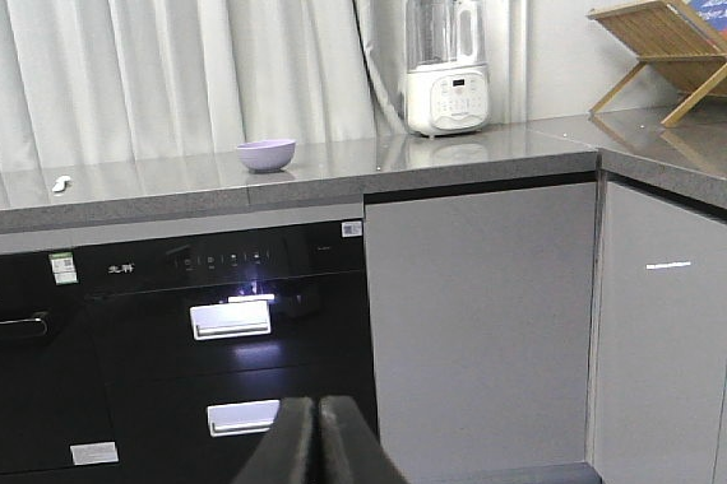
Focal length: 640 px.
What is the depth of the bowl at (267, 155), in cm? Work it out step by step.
Physical size ≈ 11.6 cm
Edge pixels: (239, 155), (292, 155)
Size in pixels = 292 - 239 = 53 px
Distance = focal length · physical size / size in pixels = 640 · 11.6 / 53 = 140.1 cm
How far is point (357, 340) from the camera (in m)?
1.38
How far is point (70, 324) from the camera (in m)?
1.35
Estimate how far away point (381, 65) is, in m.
1.80
